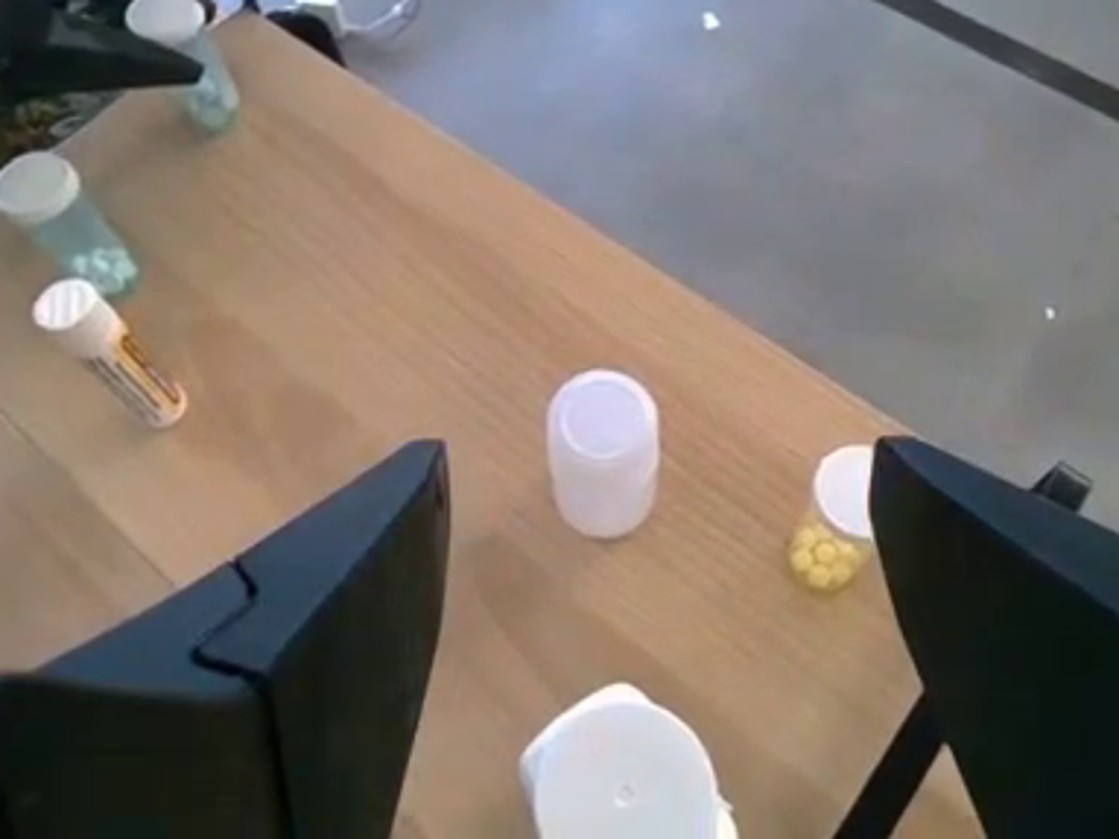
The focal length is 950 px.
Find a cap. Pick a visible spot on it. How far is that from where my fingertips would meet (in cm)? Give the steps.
Where the fingertips would meet: at (679, 478), depth: about 10.9 cm
Cap: at (36, 182), depth: about 32.0 cm
Ahead = object depth - fingertip depth = 32.0 - 10.9 = 21.1 cm
Right of the fingertips: about -19.8 cm
Down from the fingertips: about -6.4 cm
Distance = sqrt(ahead^2 + right^2 + down^2) = sqrt(21.1^2 + (-19.8)^2 + (-6.4)^2) = 29.6 cm
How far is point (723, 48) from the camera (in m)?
1.804
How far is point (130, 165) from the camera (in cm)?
40.6
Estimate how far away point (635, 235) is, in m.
1.576
